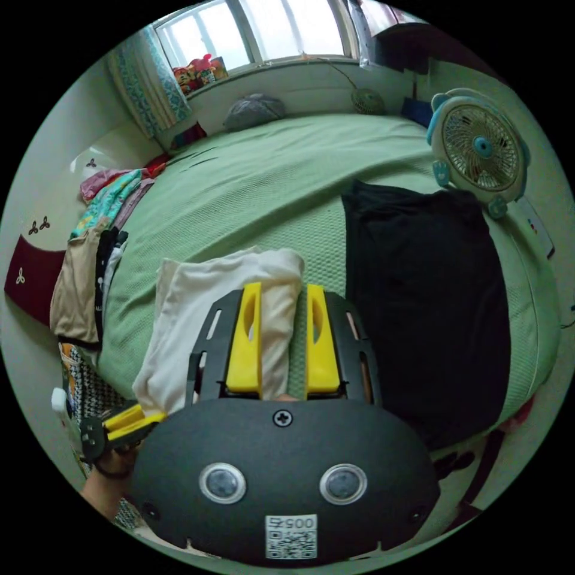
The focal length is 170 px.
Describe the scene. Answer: A gripper is held over a bed with a green cover, near a white garment and a black one. More clothes are piled along the left side, and a fan stands at the upper right. A bright window with a patterned curtain is at the back.
In the actual world, the surface at (x=168, y=162) is how far from the black garment at (x=425, y=287)? Use centimetres. Roughly is fine. Spell it out. Answer: one hundred sixty-eight centimetres
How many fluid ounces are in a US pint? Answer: 16 US fluid ounces
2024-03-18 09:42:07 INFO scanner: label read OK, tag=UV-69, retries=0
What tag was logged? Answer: The logged tag was UV-69.
Which is closer to the camera if you compare the surface at (x=347, y=154) and the surface at (x=433, y=262)? Answer: the surface at (x=433, y=262)
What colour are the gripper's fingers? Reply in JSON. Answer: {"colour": "yellow"}
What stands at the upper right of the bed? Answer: It is an electric fan.
